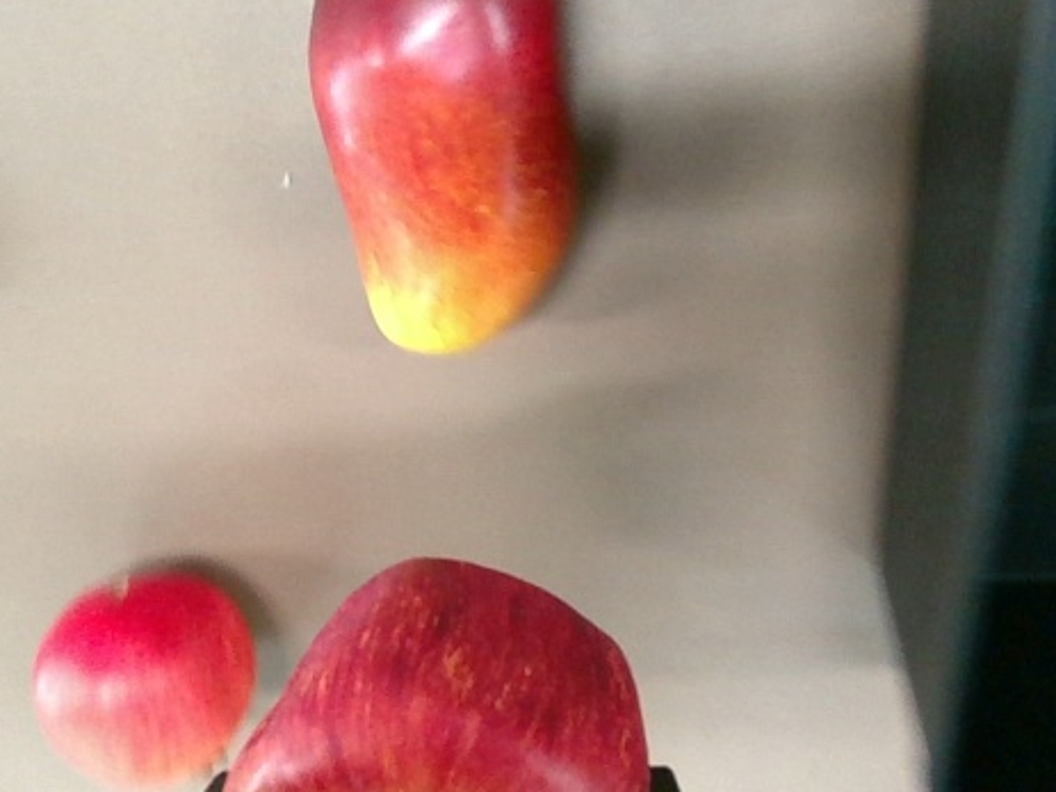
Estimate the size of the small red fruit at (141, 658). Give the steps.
Real size ≈ 7.6 cm
Opposite edges: (130, 576), (160, 786)
Size in pixels = √((160 − 130)² + (786 − 576)²) = 212 px
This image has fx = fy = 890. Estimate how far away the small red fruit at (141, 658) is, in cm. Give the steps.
Distance = focal length × real size ÷ size in pixels = 890 × 7.6 ÷ 212 = 31.9 cm
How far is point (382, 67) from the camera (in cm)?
19.7
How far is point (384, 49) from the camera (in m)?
0.20
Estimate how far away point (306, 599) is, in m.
0.35
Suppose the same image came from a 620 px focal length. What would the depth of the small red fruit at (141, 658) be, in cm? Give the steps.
Distance = focal length × real size ÷ size in pixels = 620 × 7.6 ÷ 212 = 22.2 cm
